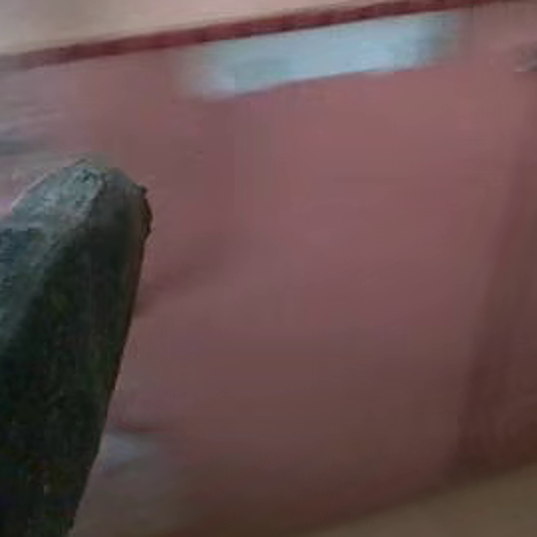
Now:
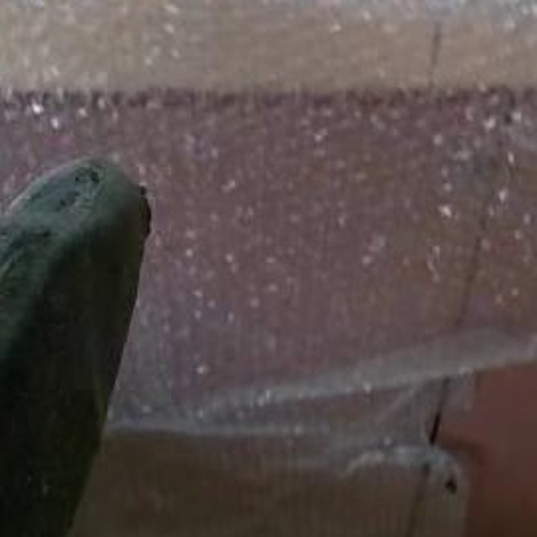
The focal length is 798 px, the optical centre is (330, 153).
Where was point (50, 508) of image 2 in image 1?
on the gripper
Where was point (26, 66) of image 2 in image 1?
out of view
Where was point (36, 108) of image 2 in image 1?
out of view
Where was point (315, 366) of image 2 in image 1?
out of view
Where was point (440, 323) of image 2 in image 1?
out of view
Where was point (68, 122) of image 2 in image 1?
out of view
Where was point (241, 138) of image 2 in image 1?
out of view
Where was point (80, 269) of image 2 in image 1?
on the gripper
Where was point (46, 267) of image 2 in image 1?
on the gripper
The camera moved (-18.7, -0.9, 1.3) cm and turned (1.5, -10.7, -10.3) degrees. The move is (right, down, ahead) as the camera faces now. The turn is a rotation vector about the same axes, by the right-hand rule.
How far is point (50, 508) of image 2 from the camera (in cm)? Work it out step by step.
Same point in image 1: it moves with the camera, so can't triangulate
Estimated depth ≈ 7.1 cm
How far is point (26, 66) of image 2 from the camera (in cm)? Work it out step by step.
Same point in image 1: out of view, so can't triangulate
Estimated depth ≈ 31.7 cm
